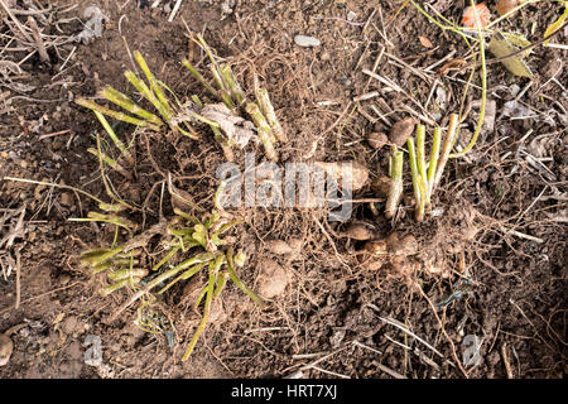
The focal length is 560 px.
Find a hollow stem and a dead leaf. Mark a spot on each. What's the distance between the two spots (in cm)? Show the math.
Hollow stem: at (206, 306), depth ≈ 55.4 cm
Dead leaf: at (230, 124), depth ≈ 56.8 cm
Gap across the image ≈ 18.3 cm
Depth gap = 56.8 - 55.4 = 1.4 cm
Total distance = √(gap across the image² + depth gap²) = √(18.3² + 1.4²) = 18.4 cm
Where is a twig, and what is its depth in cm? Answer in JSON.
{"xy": [38, 39], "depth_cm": 66.9}
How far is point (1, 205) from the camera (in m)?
0.654
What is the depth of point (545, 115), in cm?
67.2
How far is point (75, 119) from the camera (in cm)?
67.2
